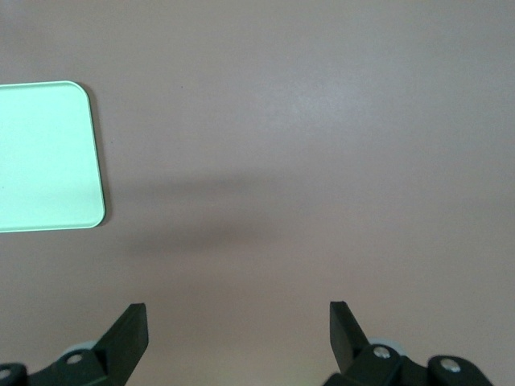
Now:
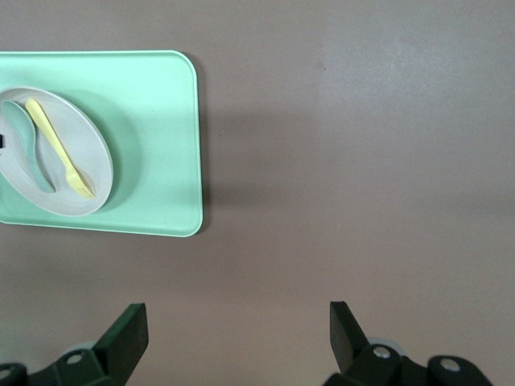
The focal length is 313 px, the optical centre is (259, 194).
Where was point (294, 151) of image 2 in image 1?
[169, 149]
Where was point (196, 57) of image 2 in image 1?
[88, 85]
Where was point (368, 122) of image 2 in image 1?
[219, 122]
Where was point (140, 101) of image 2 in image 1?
[46, 121]
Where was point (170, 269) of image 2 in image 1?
[82, 261]
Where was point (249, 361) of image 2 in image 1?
[160, 337]
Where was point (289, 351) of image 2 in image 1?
[192, 321]
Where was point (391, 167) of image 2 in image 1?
[241, 154]
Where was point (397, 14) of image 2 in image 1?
[224, 47]
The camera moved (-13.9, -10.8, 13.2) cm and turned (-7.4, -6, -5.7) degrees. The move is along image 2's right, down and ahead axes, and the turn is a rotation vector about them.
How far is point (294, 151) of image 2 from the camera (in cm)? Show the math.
Same point in image 1: (169, 149)
Lens distortion: small
With the camera's turn undone = (169, 149) rotated by (7.4, 6, 5.7) degrees = (208, 101)
Shift in x = 208 − 294 = -86 px
Pixels from centre = 208 − 259 = -51 px
Depth = (focal length × move right − pixels from centre × move ahead) ÷ shift = (313 × (-13.9) − (-51) × 13.2) ÷ (-86) = (-4350.7 − (-673.2)) ÷ (-86) = -3677.5 ÷ (-86) = 42.8 cm
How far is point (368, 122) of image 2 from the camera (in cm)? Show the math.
Same point in image 1: (219, 122)
Lens distortion: small
With the camera's turn undone = (219, 122) rotated by (7.4, 6, 5.7) degrees = (261, 76)
Shift in x = 261 − 368 = -107 px
Pixels from centre = 261 − 259 = 2 px
Depth = (focal length × move right − pixels from centre × move ahead) ÷ shift = (313 × (-13.9) − 2 × 13.2) ÷ (-107) = (-4350.7 − 26.4) ÷ (-107) = -4377.1 ÷ (-107) = 40.9 cm
